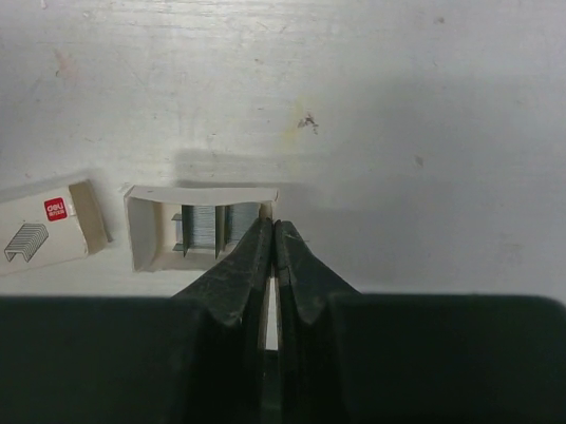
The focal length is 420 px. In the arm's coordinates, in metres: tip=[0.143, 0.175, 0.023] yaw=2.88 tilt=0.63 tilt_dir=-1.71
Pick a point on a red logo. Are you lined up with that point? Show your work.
Red logo: pixel (56, 211)
Going straight down, the gripper lands at: (278, 206)
Gap right in the image ≈ -0.086 m
Gap up in the image ≈ 0.001 m
Image right, in the arm's axes = (cos(yaw), sin(yaw)) = (cos(2.88), sin(2.88)) = (-0.966, 0.259)
Image up, in the arm's axes = (-sin(yaw), cos(yaw)) = (-0.259, -0.966)
Move = gap right · image right + gap up · image up = -0.086 · (-0.966, 0.259) + 0.001 · (-0.259, -0.966) = (0.083, -0.023) m
Goal = tip + move = (0.143, 0.175) + (0.083, -0.023) = (0.226, 0.152) m
Length of the move = √(0.083² + (-0.023)²) = 0.086 m
Lined up (within 0.02 m)? 0.086 ≥ 0.02, so no
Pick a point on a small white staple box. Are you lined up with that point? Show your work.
Small white staple box: pixel (42, 229)
Going straight down, the gripper lands at: (278, 206)
Gap right in the image ≈ -0.094 m
Gap up in the image ≈ -0.006 m
Image right, in the arm's axes = (cos(yaw), sin(yaw)) = (cos(2.88), sin(2.88)) = (-0.966, 0.259)
Image up, in the arm's axes = (-sin(yaw), cos(yaw)) = (-0.259, -0.966)
Move = gap right · image right + gap up · image up = -0.094 · (-0.966, 0.259) + (-0.006) · (-0.259, -0.966) = (0.092, -0.019) m
Goal = tip + move = (0.143, 0.175) + (0.092, -0.019) = (0.235, 0.156) m
Length of the move = √(0.092² + (-0.019)²) = 0.094 m
Lined up (within 0.02 m)? 0.094 ≥ 0.02, so no
